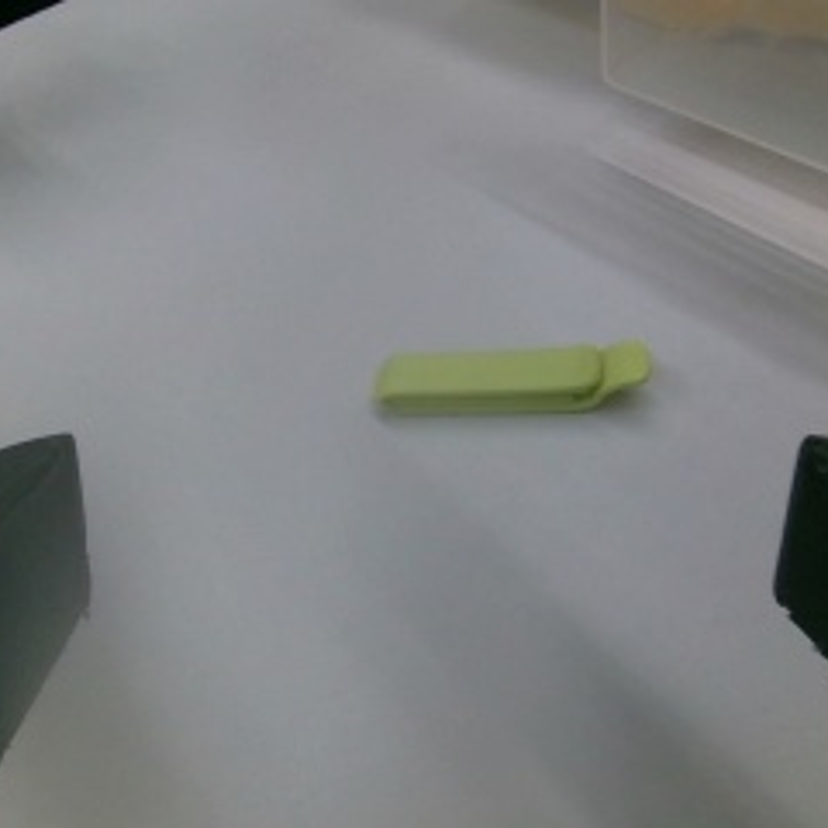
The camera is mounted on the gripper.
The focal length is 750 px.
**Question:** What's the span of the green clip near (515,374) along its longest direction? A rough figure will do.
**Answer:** 66 mm

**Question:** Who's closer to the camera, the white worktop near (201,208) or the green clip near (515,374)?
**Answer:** the green clip

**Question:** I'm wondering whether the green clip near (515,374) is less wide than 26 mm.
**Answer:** yes

